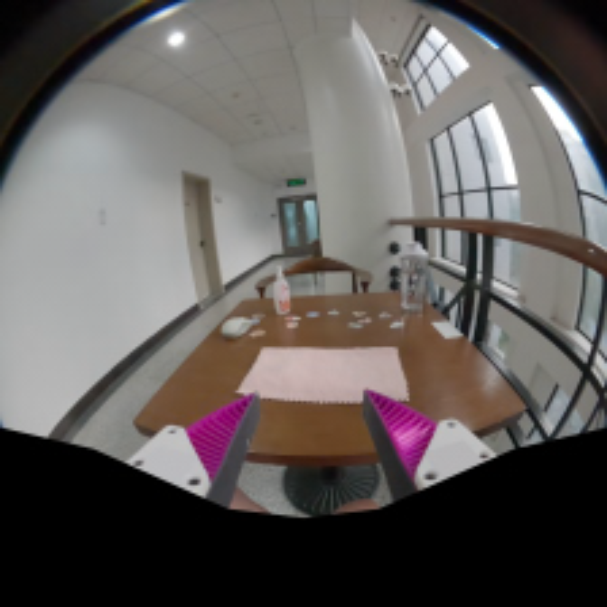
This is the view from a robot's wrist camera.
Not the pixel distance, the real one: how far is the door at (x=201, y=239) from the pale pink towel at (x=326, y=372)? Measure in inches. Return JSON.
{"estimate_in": 166.1}

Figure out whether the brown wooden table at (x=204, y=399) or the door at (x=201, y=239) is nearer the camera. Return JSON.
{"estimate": "brown wooden table"}

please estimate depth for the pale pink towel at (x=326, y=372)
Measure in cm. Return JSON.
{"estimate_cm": 44.1}

